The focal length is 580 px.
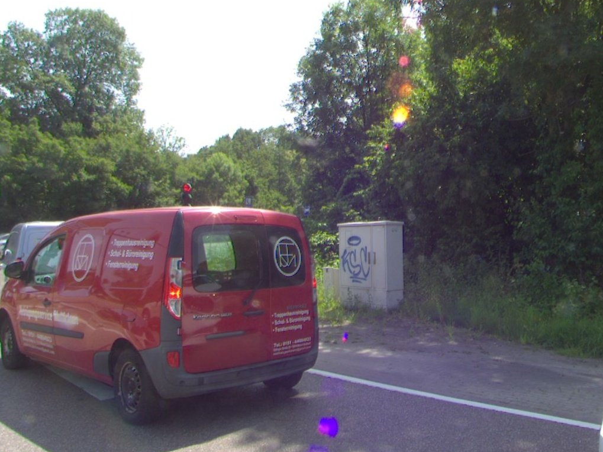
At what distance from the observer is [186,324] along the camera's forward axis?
4.68 m

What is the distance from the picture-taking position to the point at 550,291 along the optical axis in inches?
379

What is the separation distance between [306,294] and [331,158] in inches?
635

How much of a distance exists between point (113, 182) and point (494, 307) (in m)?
49.0

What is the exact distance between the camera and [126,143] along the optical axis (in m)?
61.0

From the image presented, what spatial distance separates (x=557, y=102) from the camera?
464 inches

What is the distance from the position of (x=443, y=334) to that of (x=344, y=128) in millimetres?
11439

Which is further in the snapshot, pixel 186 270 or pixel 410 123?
pixel 410 123

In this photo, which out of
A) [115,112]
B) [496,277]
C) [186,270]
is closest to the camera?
[186,270]

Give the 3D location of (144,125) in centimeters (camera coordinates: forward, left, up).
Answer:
(7708, 1989, 1236)

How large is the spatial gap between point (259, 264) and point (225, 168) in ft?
207

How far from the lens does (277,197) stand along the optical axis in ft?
255

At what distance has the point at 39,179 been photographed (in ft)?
166

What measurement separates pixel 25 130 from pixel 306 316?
62.5 m

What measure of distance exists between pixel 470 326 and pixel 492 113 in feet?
20.0

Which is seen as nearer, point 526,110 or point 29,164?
point 526,110

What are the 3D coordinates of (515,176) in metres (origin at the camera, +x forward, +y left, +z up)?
(12.86, -4.89, 1.10)

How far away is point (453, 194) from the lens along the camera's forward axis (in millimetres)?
11771

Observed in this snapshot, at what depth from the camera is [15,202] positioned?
54275mm

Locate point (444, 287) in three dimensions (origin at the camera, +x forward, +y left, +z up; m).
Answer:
(11.01, -2.78, -1.15)

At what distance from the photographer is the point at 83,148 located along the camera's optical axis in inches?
2066

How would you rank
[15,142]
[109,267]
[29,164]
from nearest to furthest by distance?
[109,267] < [29,164] < [15,142]

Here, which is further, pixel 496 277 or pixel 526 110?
pixel 526 110
